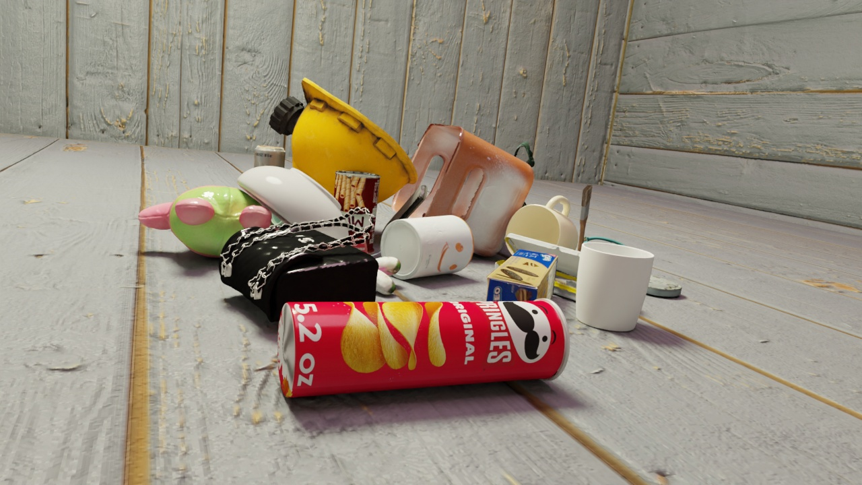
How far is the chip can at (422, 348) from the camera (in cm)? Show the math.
Opposite edges: (278, 350), (569, 348)
True size across the view ≈ 22.7 cm
Size in pixels = √((569 - 278)² + (350 - 348)²) = 291 px
Focal length ≈ 620 px
Distance = focal length · true size / size in pixels = 620 · 22.7 / 291 = 48.4 cm
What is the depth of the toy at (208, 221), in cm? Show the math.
Opposite edges: (139, 213), (277, 219)
True size across the view ≈ 18.9 cm
Size in pixels = √((277 - 139)² + (219 - 213)²) = 138 px
Distance = focal length · true size / size in pixels = 620 · 18.9 / 138 = 84.9 cm
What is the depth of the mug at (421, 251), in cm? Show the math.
Opposite edges: (380, 252), (473, 239)
True size across the view ≈ 12.8 cm
Size in pixels = √((473 - 380)² + (252 - 239)²) = 94 px
Distance = focal length · true size / size in pixels = 620 · 12.8 / 94 = 84.4 cm
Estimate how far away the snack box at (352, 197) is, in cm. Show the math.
Opposite edges: (375, 174), (368, 251)
True size across the view ≈ 11.8 cm
Size in pixels = √((375 - 368)² + (251 - 174)²) = 77 px
Distance = focal length · true size / size in pixels = 620 · 11.8 / 77 = 95.0 cm
